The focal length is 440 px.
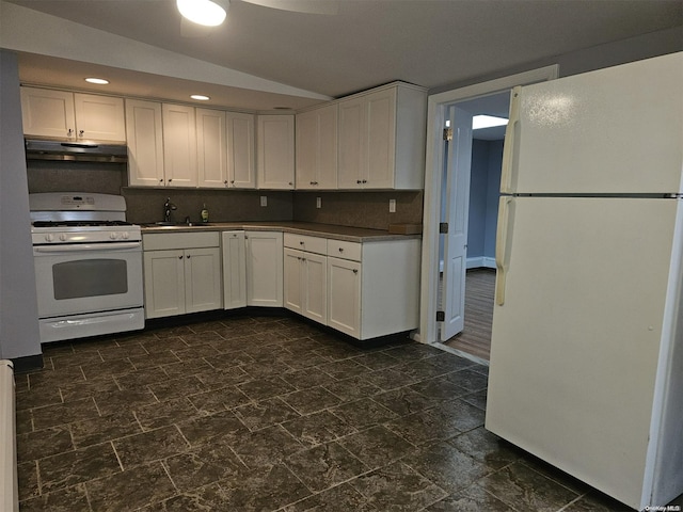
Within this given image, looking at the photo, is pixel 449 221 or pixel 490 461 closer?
pixel 490 461

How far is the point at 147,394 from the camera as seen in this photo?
2.75m

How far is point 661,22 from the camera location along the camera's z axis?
2195 mm

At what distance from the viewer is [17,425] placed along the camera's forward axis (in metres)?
2.35

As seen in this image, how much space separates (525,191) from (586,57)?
1.22 m

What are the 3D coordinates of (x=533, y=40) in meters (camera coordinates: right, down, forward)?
(1.09, -1.23, 2.48)

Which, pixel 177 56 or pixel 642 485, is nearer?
pixel 642 485

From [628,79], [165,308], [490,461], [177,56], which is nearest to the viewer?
[628,79]

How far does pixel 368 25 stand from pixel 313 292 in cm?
228

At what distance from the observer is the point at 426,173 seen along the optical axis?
142 inches

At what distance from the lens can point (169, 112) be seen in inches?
166

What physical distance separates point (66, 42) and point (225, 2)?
1.92 meters

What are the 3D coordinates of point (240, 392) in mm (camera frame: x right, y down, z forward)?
(-645, 870, 2791)

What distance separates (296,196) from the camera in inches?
211

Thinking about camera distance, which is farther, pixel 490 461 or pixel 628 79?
pixel 490 461

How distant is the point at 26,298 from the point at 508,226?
3.19 m

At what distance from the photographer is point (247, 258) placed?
442 centimetres

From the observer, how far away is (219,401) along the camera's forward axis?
2.66m

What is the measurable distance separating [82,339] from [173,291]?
818 millimetres

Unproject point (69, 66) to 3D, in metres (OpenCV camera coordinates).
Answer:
(-1.94, -1.35, 3.12)

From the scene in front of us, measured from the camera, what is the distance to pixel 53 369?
311cm

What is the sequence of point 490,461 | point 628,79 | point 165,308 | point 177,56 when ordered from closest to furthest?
point 628,79
point 490,461
point 177,56
point 165,308

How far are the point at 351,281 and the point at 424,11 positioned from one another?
197 cm
